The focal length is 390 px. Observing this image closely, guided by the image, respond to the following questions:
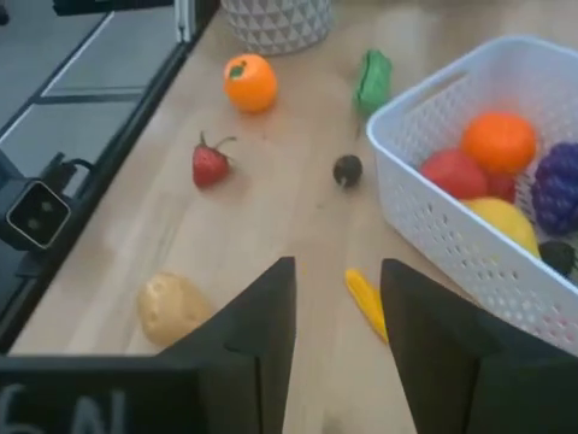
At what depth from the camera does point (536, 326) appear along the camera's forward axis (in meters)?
0.20

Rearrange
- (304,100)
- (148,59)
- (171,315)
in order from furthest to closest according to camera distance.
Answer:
(148,59) → (304,100) → (171,315)

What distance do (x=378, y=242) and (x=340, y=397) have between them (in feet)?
0.36

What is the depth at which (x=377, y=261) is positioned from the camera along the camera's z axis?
27.8cm

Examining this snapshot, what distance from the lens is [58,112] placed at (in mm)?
2236

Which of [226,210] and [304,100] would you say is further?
[304,100]

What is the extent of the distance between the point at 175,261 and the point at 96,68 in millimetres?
2630

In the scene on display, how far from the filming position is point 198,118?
0.42 meters

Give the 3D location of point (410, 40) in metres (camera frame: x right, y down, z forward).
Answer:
(0.140, -0.204, 0.440)

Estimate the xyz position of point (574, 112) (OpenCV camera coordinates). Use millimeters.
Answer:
(202, -74, 263)

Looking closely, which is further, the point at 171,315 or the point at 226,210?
the point at 226,210

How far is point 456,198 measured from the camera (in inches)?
10.23

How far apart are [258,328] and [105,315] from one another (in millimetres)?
272

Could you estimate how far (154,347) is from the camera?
0.893 feet

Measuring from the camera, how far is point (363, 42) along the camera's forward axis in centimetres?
45.5

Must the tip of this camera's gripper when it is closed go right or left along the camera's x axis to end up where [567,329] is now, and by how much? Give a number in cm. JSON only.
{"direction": "right", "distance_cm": 11.6}

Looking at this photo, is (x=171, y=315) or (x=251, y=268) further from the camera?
(x=251, y=268)

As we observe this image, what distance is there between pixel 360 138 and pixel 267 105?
0.11 meters

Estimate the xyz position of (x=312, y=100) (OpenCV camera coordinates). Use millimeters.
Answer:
(25, -121, 405)

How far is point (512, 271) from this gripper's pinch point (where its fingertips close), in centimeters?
12.7

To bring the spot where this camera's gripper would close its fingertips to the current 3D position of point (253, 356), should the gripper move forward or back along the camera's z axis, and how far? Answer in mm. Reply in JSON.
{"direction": "back", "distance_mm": 52}

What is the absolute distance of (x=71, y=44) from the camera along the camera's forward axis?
279.2cm

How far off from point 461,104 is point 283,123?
175 millimetres

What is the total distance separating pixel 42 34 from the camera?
117.91 inches

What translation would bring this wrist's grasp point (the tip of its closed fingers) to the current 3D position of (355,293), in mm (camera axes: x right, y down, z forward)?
(30, 34, 154)

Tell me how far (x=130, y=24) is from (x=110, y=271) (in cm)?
302.1

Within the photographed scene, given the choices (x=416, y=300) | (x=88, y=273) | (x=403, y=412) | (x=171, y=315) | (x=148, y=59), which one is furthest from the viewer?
(x=148, y=59)
